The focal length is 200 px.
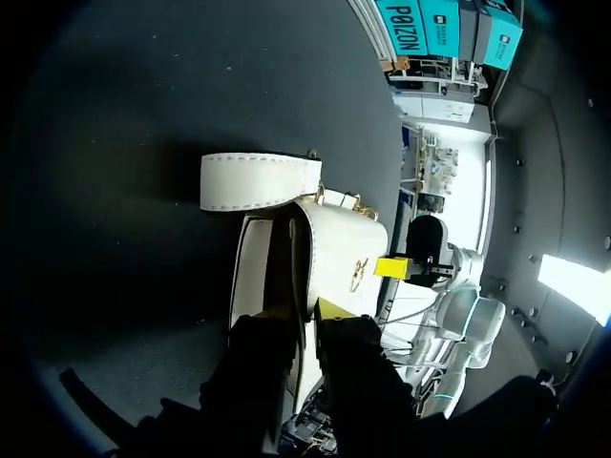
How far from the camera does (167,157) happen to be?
6.7 centimetres

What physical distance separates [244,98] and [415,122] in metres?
4.654

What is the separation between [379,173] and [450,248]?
20.1cm

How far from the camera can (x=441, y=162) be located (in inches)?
142.49

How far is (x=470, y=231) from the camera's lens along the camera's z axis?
3.357 m

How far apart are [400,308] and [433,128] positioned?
4.102 meters

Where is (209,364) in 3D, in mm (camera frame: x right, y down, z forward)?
(-62, 89, 99)

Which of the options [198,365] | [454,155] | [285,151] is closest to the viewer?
[198,365]

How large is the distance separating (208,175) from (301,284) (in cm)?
7.0

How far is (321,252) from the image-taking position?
0.111 metres

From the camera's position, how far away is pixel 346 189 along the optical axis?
23.2 cm

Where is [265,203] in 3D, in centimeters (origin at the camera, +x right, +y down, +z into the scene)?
(-1.5, -0.9, 7.7)

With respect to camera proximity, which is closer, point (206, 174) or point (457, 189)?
point (206, 174)

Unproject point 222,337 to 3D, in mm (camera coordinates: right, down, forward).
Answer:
(-52, 70, 108)

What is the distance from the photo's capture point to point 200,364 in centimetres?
9.3

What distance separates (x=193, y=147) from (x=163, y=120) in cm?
2.0

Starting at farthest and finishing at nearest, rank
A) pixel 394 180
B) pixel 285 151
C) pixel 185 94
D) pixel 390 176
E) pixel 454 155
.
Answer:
pixel 454 155 → pixel 394 180 → pixel 390 176 → pixel 285 151 → pixel 185 94

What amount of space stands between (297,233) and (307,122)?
9.6cm

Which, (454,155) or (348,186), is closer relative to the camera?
(348,186)

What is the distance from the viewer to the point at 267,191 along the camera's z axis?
7.6 cm

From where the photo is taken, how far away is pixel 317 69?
0.462 feet

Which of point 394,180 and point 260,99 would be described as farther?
point 394,180

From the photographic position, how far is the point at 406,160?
3.896m
